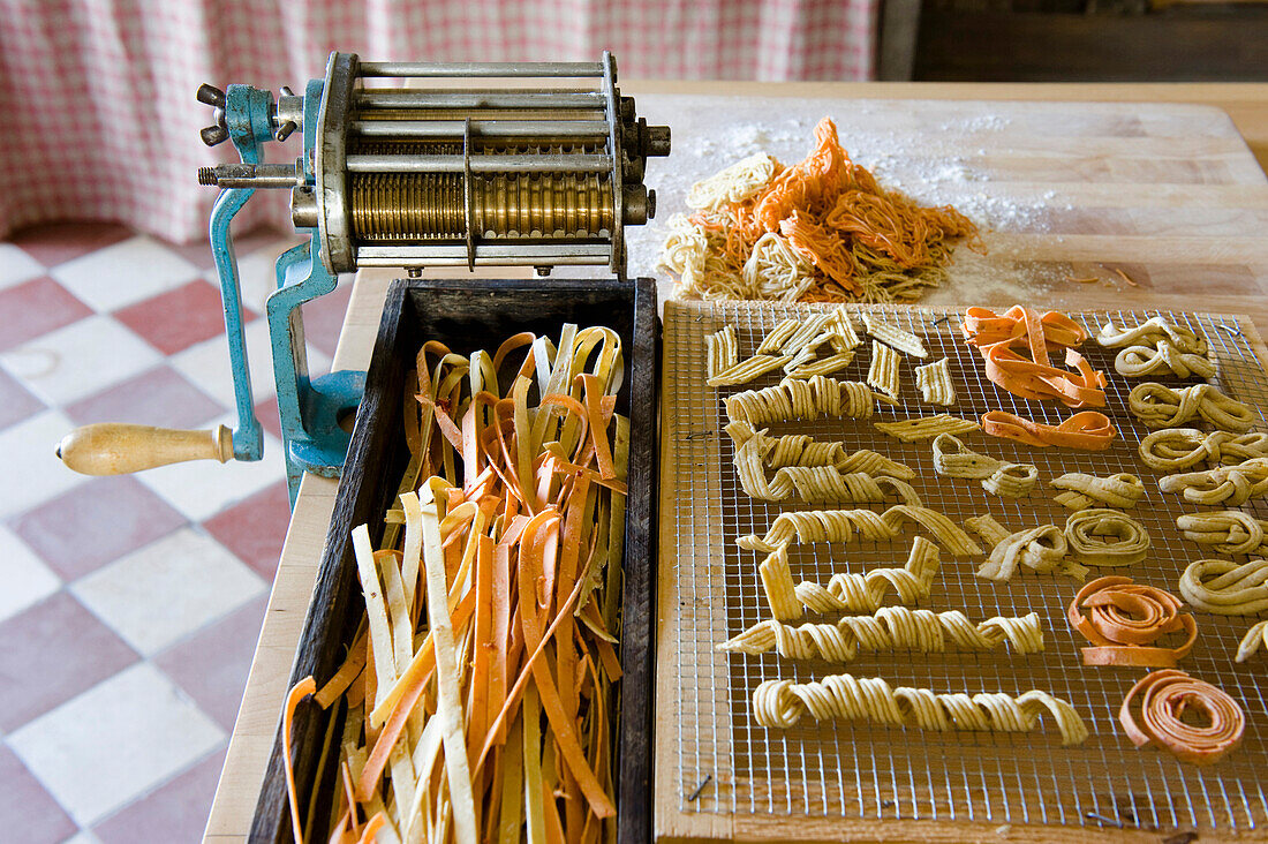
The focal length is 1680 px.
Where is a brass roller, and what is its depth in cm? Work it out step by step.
Position in the image: (490, 205)
Endpoints: (353, 205), (611, 205)
Apparent size = 611 - 353 = 258 px
Real size ~ 13.9 cm
Distance = focal length * real size / apparent size = 1680 * 13.9 / 258 = 90.5 cm
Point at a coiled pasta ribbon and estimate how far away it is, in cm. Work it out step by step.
Position in the image: (911, 707)
Endpoints: (753, 696), (1080, 720)
Apparent size = sqrt((1080 - 753)**2 + (720 - 696)**2) = 328 px
Real size ~ 15.7 cm
Distance = focal length * real size / apparent size = 1680 * 15.7 / 328 = 80.4 cm
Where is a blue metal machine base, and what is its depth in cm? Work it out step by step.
Position in the image: (282, 316)
Endpoints: (244, 88), (294, 503)
Apparent size = sqrt((294 - 244)**2 + (503 - 88)**2) = 418 px
Real size ~ 24.5 cm
Distance = focal length * real size / apparent size = 1680 * 24.5 / 418 = 98.5 cm
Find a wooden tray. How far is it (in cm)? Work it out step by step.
Position in the image: (384, 469)
Endpoints: (324, 839), (552, 284)
Apparent size = sqrt((552 - 324)**2 + (839 - 284)**2) = 600 px
Real size ~ 33.5 cm
Distance = focal length * real size / apparent size = 1680 * 33.5 / 600 = 93.8 cm
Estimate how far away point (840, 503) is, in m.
0.91
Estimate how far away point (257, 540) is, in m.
1.52
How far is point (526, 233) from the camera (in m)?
0.92
